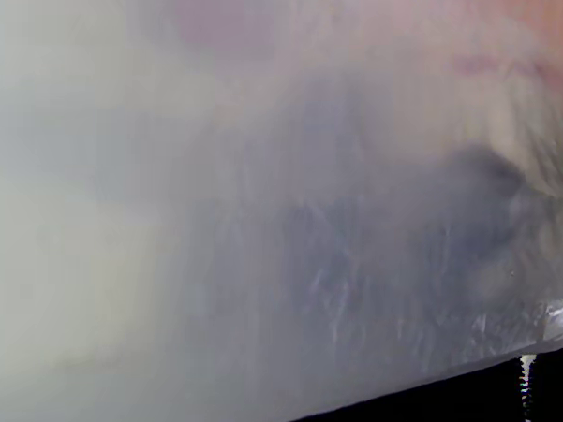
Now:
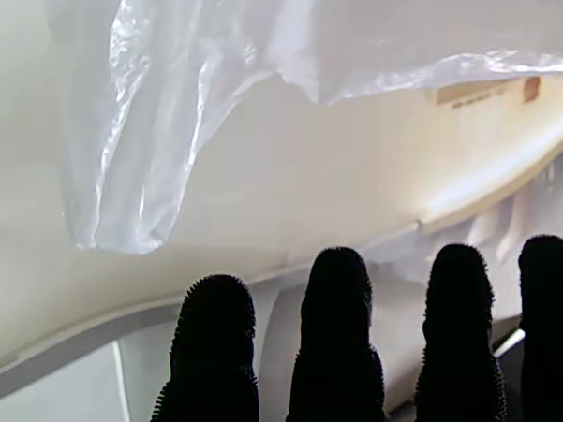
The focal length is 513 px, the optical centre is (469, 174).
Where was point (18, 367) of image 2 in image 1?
out of view
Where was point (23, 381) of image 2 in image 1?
out of view
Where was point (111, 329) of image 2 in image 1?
out of view
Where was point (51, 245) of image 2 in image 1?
out of view
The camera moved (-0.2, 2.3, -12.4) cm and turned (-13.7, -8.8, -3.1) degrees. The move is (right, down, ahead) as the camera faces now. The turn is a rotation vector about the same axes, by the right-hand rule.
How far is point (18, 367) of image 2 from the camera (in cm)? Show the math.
Same point in image 1: out of view, so can't triangulate
Estimated depth ≈ 43.2 cm
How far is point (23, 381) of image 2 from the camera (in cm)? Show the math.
Same point in image 1: out of view, so can't triangulate
Estimated depth ≈ 44.6 cm
